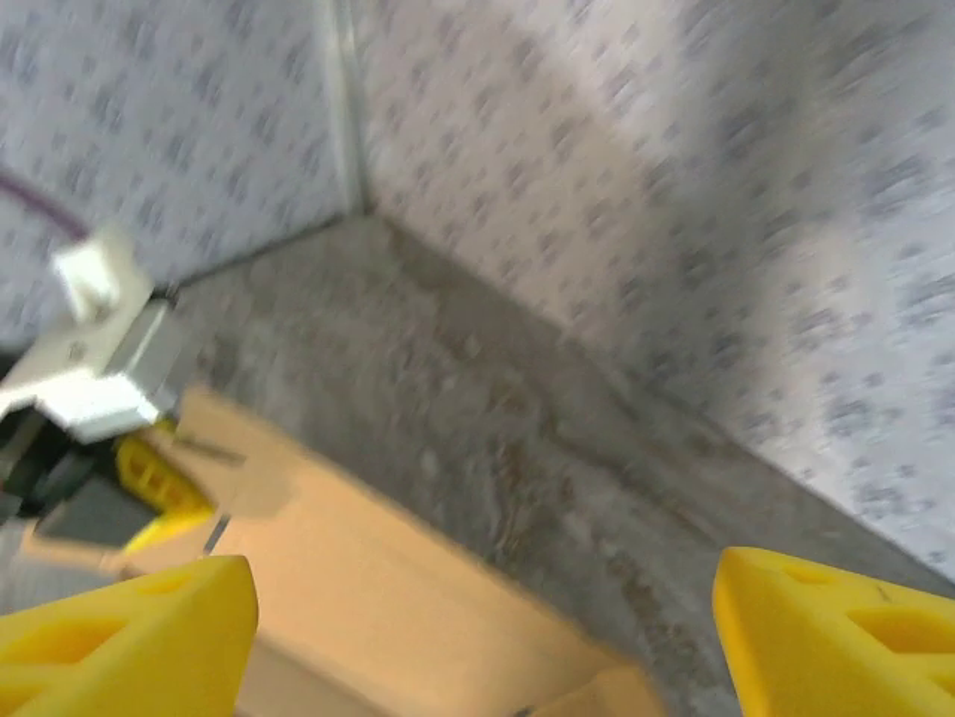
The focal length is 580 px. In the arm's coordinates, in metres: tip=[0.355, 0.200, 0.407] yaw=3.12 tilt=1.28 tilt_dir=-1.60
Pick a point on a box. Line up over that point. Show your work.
Box: pixel (358, 590)
Going straight down, the gripper lands: below the image
Error right in the image ≈ -0.056 m
Error up in the image ≈ 0.100 m
Image right, in the arm's axes = (cos(yaw), sin(yaw)) = (cos(3.12), sin(3.12)) = (-1.000, 0.022)
Image up, in the arm's axes = (-sin(yaw), cos(yaw)) = (-0.022, -1.000)
Move = error right × image right + error up × image up = -0.056 × (-1.000, 0.022) + 0.100 × (-0.022, -1.000) = (0.054, -0.101) m
Target = tip + move = (0.355, 0.200) + (0.054, -0.101) = (0.409, 0.099) m
Length of the move = √(0.054² + (-0.101)²) = 0.115 m
Lined up already (within 0.02 m)? 0.115 ≥ 0.02, so no
